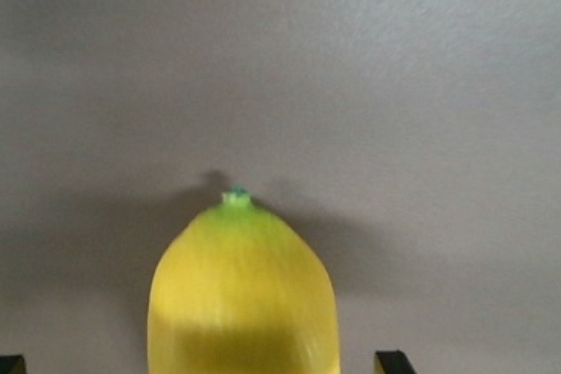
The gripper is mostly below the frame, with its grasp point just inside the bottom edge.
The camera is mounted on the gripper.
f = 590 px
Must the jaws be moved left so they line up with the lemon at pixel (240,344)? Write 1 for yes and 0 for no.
0

